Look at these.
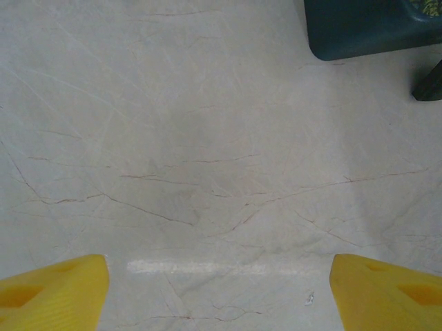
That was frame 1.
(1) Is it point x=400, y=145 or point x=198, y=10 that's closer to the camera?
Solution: point x=198, y=10
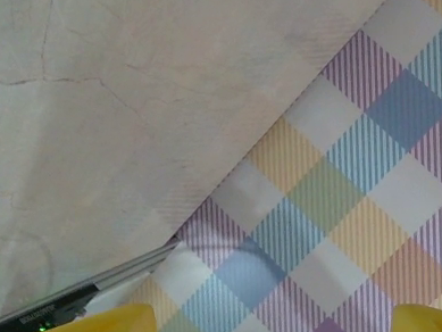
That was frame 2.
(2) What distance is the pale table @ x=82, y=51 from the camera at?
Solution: ~21.6 centimetres
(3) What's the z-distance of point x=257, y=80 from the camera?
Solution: ~43.1 centimetres
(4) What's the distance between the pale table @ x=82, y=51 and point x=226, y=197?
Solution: ~52.3 centimetres
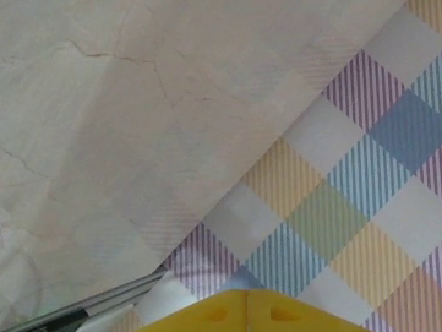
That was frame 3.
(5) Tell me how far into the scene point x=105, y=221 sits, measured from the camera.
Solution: ~38.4 centimetres
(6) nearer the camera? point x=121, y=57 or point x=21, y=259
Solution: point x=121, y=57
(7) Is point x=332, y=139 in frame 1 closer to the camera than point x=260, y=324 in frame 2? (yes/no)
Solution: yes
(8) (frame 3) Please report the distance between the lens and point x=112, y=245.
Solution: ~44.6 centimetres
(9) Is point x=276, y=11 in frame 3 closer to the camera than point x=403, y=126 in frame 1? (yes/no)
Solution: no
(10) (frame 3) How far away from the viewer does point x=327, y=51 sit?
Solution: ~50.5 centimetres
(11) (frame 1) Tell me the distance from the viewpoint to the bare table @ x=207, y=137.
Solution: ~17.2 centimetres
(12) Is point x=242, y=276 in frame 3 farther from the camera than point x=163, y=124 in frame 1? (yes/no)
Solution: yes
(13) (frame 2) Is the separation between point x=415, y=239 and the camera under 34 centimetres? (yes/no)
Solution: no
